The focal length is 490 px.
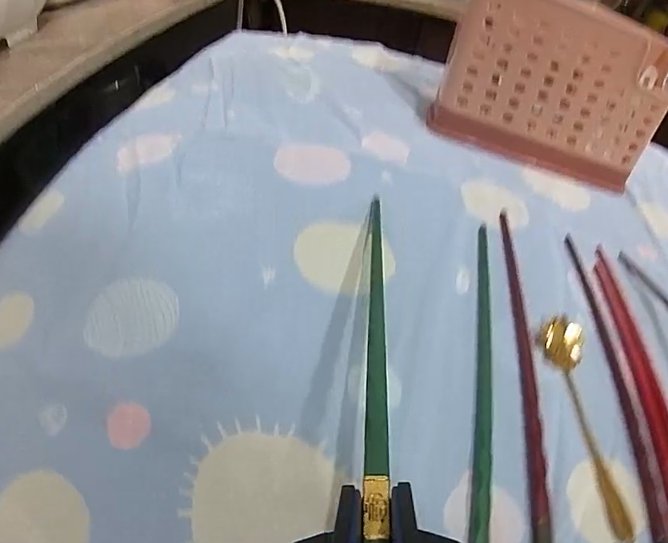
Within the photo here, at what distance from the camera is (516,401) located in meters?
0.209

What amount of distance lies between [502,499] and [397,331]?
0.091 m

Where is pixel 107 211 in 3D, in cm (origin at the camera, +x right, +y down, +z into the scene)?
(-13.2, -4.0, 26.7)

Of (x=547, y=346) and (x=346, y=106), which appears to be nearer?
(x=547, y=346)

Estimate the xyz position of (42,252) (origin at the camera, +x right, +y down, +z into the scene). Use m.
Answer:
(-0.162, -0.018, 0.241)

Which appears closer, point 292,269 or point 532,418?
point 532,418

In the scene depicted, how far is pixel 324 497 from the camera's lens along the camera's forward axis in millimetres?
167

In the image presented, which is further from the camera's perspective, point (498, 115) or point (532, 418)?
point (498, 115)

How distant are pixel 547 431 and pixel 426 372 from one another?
0.205 ft

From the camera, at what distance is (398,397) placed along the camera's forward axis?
0.666 ft

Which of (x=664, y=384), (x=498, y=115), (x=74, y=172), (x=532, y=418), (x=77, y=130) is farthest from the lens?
(x=77, y=130)

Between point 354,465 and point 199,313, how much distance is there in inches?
3.92

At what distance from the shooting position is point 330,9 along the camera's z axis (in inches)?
31.14

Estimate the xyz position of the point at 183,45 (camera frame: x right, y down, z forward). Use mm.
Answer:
(-231, -355, 677)

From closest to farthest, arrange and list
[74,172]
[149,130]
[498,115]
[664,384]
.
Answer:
[664,384], [74,172], [149,130], [498,115]

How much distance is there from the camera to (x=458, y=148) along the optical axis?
1.211 ft

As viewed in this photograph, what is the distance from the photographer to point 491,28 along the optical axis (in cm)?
32.2

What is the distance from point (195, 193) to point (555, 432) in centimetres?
23.3

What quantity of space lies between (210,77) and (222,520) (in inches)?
14.45

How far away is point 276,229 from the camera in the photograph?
0.879ft

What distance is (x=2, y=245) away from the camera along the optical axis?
246mm

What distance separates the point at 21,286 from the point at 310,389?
16.4 centimetres

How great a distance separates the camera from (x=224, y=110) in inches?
14.12
